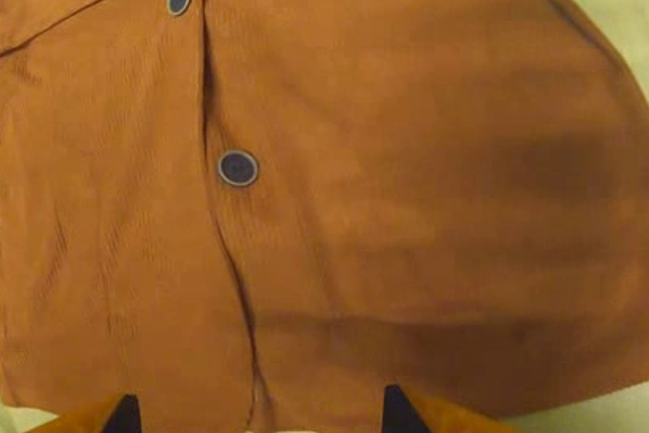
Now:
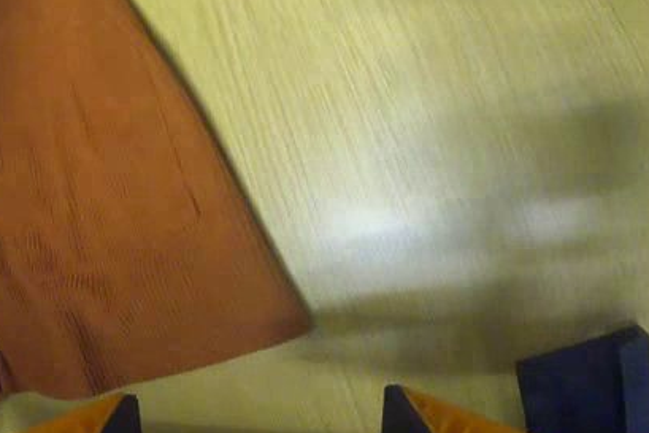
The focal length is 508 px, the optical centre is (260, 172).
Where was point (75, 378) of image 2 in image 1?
hidden
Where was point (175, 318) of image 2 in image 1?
[586, 348]
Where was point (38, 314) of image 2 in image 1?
[375, 342]
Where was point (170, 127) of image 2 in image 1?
[619, 141]
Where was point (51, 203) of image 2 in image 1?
[433, 205]
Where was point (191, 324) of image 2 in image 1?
[602, 354]
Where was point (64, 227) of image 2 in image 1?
[450, 237]
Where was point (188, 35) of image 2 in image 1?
[628, 47]
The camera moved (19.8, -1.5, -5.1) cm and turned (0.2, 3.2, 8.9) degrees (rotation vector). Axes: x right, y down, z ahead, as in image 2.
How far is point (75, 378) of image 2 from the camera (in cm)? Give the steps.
In image 1: hidden, so can't triangulate
Depth ≈ 26.7 cm
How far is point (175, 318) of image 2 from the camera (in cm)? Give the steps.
In image 1: (586, 348)
Lens distortion: too large to triangulate
Depth ≈ 24.9 cm
